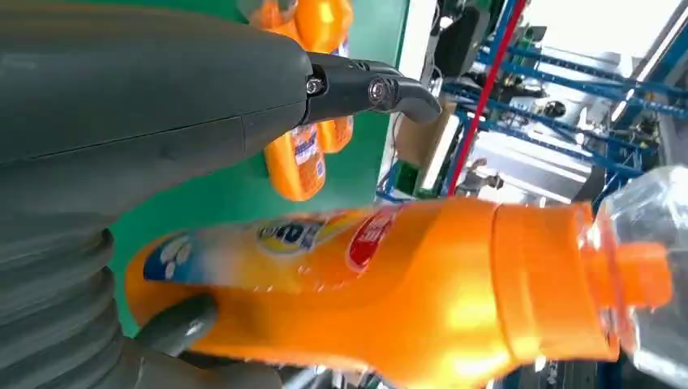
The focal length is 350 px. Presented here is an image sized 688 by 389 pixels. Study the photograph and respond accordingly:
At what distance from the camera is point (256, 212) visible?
1.798ft

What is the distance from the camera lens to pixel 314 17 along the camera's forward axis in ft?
1.285

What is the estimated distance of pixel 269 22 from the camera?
33.7 cm

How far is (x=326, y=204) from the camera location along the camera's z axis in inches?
31.69

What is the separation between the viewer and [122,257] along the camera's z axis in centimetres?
34.7
